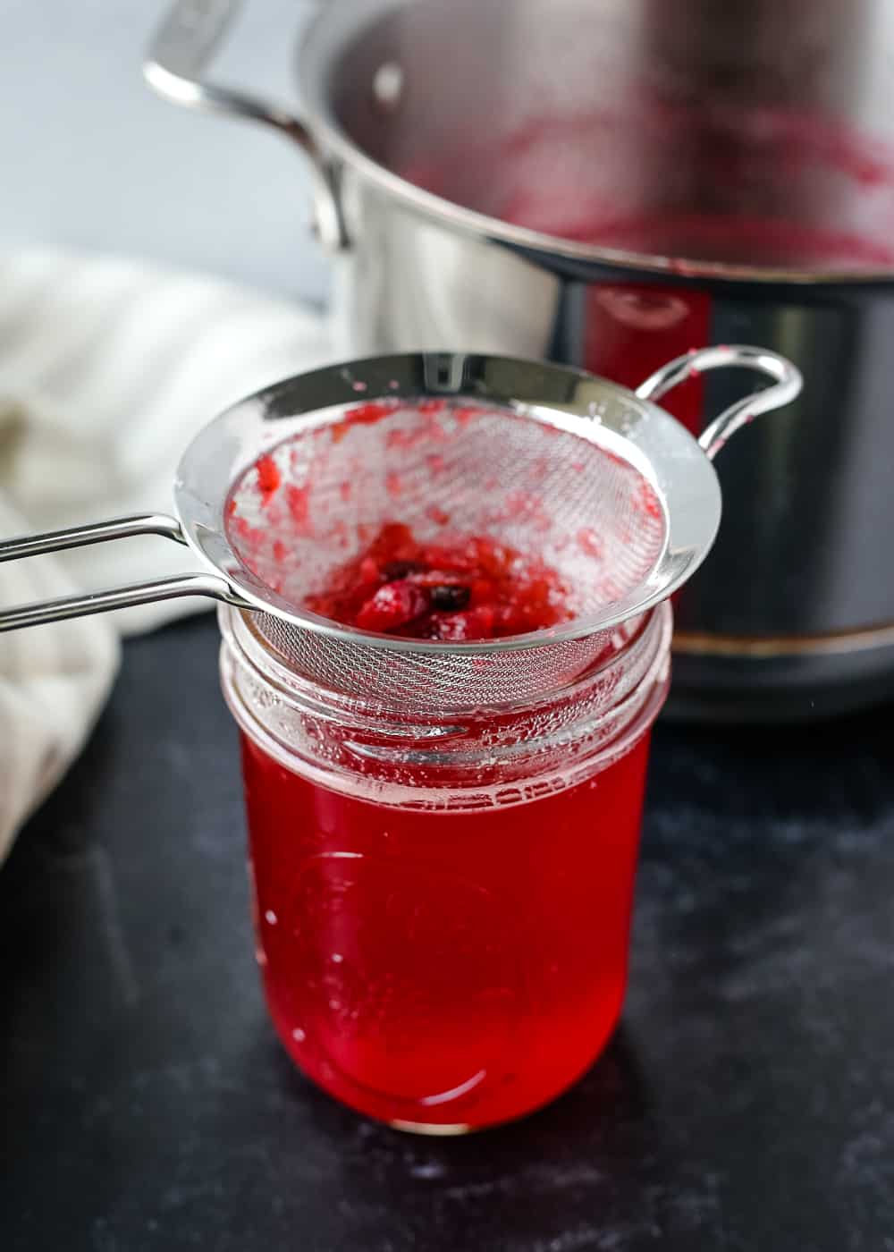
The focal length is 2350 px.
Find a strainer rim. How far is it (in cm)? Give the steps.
Position in the image: (478, 385)
Edges: (181, 465), (715, 476)
Apparent span = √((715 − 181)² + (476 − 465)²) = 534 px
True span ≈ 10.3 cm
Distance = focal length × true span ÷ apparent span = 2350 × 10.3 ÷ 534 = 45.3 cm
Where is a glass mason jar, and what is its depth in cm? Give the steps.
Position in the image: (446, 879)
Edges: (427, 1130), (453, 714)
Apparent span = √((453 − 427)² + (1130 − 714)²) = 417 px
True span ≈ 8.2 cm
Distance = focal length × true span ÷ apparent span = 2350 × 8.2 ÷ 417 = 46.2 cm
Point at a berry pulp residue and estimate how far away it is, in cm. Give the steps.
Position in the image: (442, 590)
Edges: (309, 597), (568, 592)
Apparent span = √((568 − 309)² + (597 − 592)²) = 259 px
True span ≈ 5.2 cm
Distance = focal length × true span ÷ apparent span = 2350 × 5.2 ÷ 259 = 47.2 cm
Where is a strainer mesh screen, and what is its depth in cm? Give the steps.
Position in the image: (441, 507)
Edges: (231, 534), (662, 534)
Apparent span = 662 − 231 = 431 px
True span ≈ 8.8 cm
Distance = focal length × true span ÷ apparent span = 2350 × 8.8 ÷ 431 = 48.0 cm
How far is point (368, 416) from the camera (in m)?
0.475
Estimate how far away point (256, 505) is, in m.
0.465
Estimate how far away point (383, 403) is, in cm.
47.4
